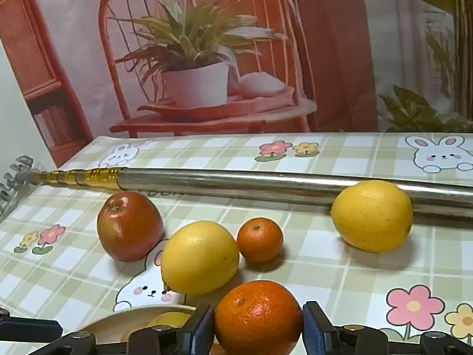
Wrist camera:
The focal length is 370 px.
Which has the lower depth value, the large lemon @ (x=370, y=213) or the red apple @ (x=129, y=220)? large lemon
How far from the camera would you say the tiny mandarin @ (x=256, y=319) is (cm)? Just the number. 12.8
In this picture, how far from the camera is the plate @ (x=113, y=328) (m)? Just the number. 0.255
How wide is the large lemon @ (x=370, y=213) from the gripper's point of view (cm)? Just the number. 6.1
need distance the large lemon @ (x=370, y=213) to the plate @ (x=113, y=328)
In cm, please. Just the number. 20.6
